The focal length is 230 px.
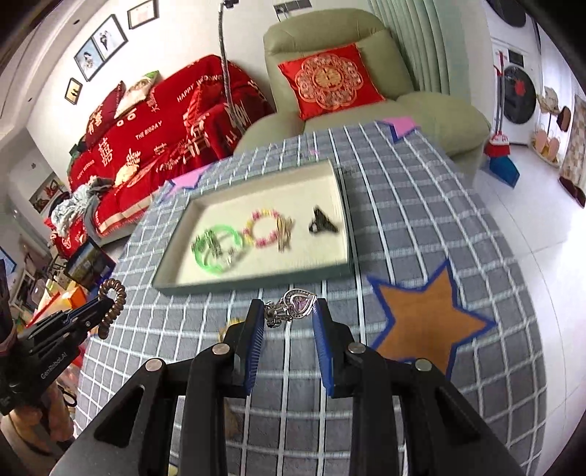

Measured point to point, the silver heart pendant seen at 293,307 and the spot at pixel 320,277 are 0.121 meters apart.
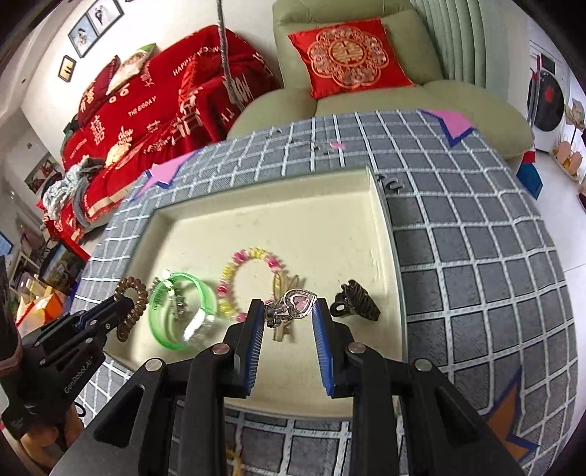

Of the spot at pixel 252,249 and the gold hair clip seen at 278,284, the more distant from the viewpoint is the spot at pixel 252,249.
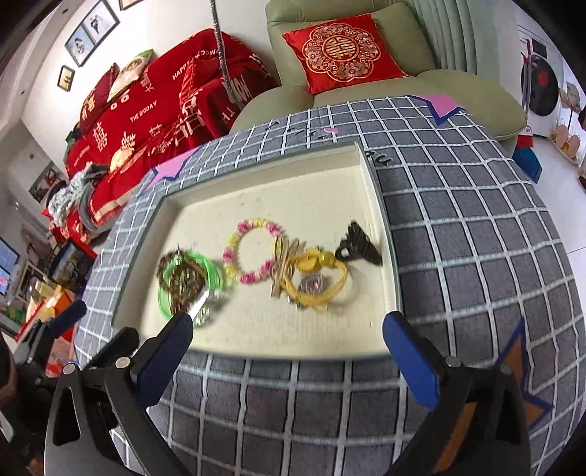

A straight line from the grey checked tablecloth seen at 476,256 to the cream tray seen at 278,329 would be 0.179 meters long.
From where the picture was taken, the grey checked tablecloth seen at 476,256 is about 0.141 meters away.
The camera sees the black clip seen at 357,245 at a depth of 0.166 meters.
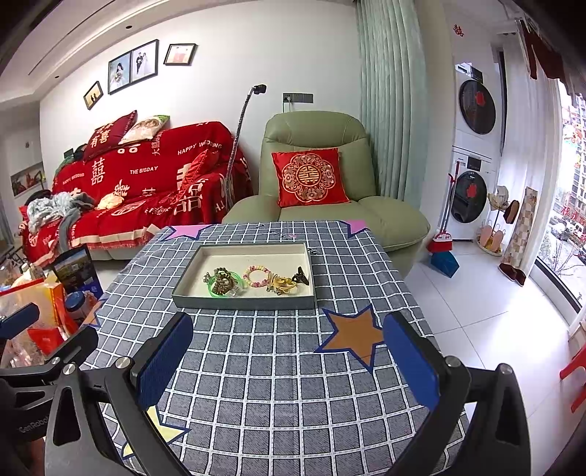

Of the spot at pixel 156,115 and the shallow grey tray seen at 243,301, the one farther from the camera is the spot at pixel 156,115.
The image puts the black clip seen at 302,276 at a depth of 0.493 meters.
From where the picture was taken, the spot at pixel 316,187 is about 1.237 meters away.
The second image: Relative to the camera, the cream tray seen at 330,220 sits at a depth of 0.218 meters.
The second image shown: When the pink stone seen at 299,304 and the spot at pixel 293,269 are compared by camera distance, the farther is the spot at pixel 293,269.
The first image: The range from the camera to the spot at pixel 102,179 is 1.451 meters.
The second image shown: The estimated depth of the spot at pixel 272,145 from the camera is 0.336 meters.
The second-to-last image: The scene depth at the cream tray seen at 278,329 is 0.169 meters.
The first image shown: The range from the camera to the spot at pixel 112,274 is 0.431 meters.
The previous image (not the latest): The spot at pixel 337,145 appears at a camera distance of 0.224 meters.
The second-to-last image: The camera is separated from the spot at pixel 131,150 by 1.311 meters.
